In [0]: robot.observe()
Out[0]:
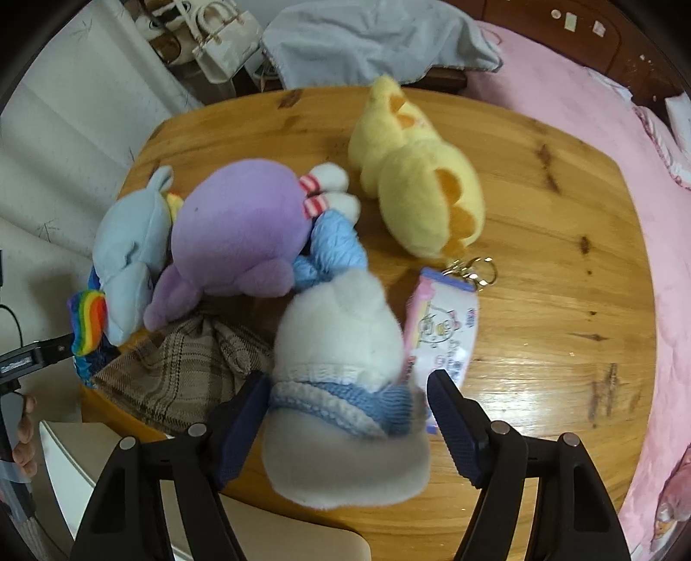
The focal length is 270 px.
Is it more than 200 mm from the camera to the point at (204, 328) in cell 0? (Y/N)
N.
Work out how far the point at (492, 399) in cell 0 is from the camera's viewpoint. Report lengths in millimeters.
135 mm.
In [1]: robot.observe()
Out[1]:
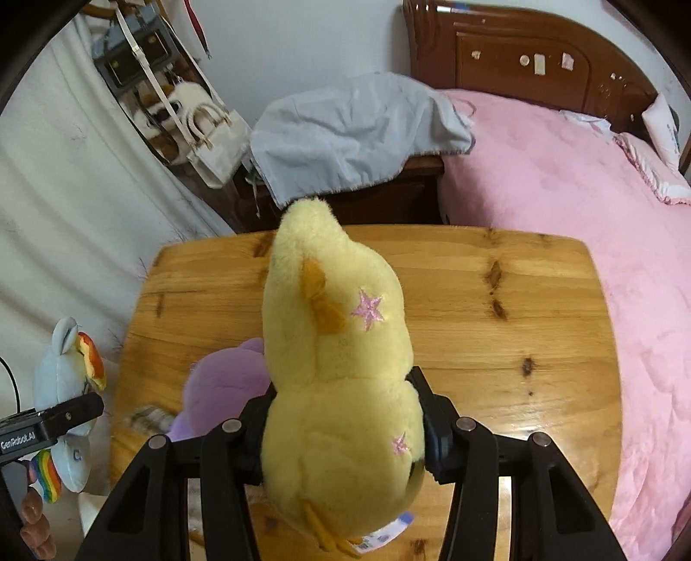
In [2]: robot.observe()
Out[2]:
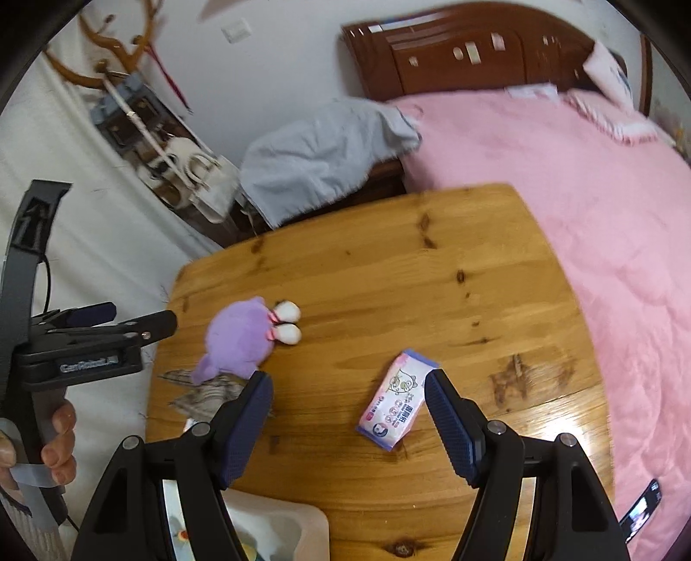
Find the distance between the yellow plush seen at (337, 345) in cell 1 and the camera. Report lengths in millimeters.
80 mm.
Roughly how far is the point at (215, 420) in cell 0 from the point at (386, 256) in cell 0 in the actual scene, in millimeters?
130 mm.
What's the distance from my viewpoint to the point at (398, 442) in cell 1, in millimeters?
67 mm.
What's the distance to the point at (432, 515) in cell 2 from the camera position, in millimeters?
168 mm.
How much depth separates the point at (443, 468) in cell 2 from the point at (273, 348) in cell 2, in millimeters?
111 mm.
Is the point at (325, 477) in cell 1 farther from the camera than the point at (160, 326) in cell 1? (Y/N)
N.
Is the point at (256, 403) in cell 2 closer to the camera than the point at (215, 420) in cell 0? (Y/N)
N.
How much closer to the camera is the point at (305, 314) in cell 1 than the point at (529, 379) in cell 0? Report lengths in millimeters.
54 mm.
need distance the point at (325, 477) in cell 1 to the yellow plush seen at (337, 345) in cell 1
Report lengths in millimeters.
41 mm.
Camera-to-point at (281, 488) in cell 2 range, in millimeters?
215 mm.
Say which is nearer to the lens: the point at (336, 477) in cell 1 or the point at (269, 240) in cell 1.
The point at (336, 477) in cell 1.
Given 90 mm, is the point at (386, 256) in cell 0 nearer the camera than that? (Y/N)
N.
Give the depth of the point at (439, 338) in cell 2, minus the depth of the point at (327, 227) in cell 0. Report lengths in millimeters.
123 mm.
